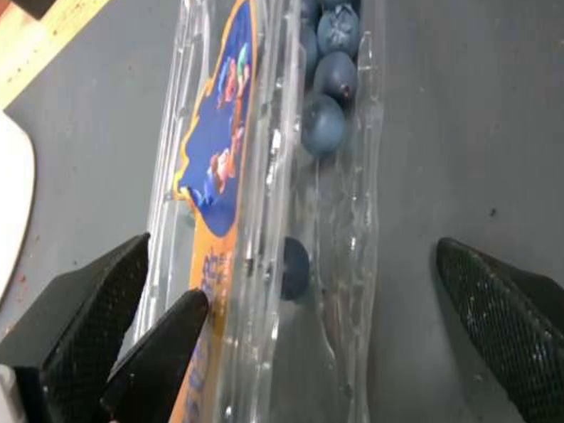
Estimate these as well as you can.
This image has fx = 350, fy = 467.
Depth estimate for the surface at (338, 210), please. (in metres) 0.155
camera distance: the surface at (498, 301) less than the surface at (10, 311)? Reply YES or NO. YES
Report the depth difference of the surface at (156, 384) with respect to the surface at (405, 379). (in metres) -0.028
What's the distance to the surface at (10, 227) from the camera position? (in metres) 0.281
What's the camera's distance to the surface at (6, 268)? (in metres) 0.279
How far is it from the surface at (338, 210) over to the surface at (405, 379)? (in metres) 0.058
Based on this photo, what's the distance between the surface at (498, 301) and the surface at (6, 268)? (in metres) 0.347
